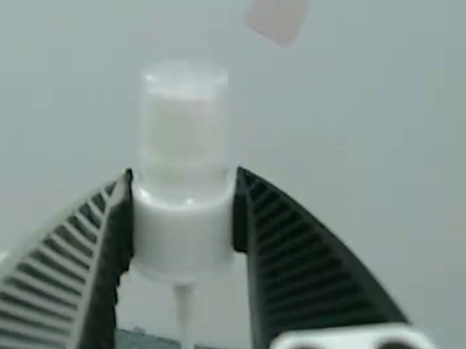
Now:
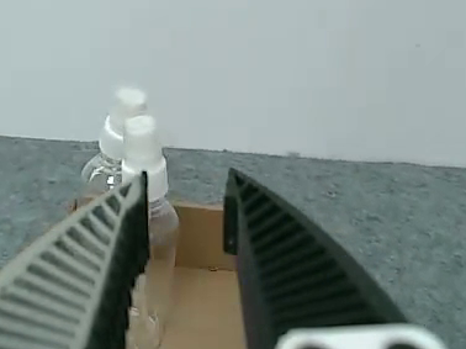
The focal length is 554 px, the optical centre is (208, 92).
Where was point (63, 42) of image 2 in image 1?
out of view
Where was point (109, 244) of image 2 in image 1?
on the gripper
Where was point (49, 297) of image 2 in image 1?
on the gripper
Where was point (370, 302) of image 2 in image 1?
on the gripper
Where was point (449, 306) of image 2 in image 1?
out of view
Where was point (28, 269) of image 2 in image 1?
on the gripper
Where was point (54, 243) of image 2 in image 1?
on the gripper
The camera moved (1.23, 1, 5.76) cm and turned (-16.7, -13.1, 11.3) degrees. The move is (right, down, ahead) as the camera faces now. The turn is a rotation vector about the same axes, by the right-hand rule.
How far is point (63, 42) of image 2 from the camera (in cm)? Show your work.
Match in image 1: out of view, so can't triangulate
Depth by eye ≈ 50.6 cm
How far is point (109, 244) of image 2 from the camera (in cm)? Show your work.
Match in image 1: it moves with the camera, so can't triangulate
Depth by eye ≈ 10.2 cm
